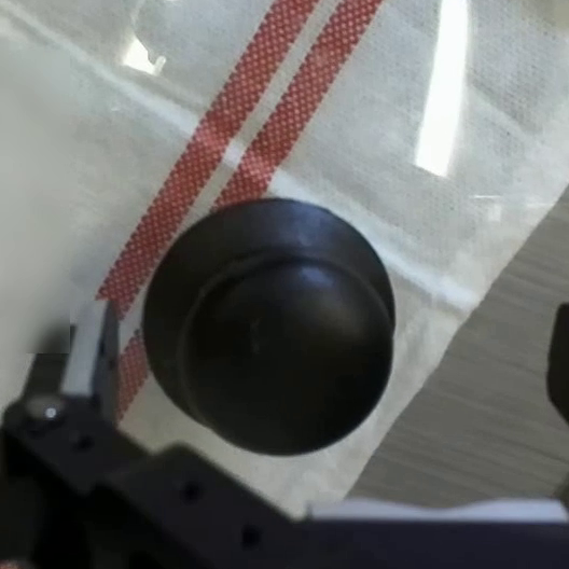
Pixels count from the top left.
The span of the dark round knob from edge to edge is 5.8 centimeters.
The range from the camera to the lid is 20.3 centimeters.
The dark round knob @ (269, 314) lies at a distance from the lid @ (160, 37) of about 8.2 centimeters.
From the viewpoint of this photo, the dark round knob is 16.4 centimeters away.
